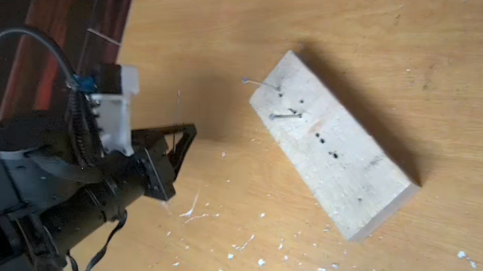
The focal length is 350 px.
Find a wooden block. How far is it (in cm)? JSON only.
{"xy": [360, 187], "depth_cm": 33.1}
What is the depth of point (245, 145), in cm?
47.9
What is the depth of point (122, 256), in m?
0.593
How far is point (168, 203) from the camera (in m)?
0.549
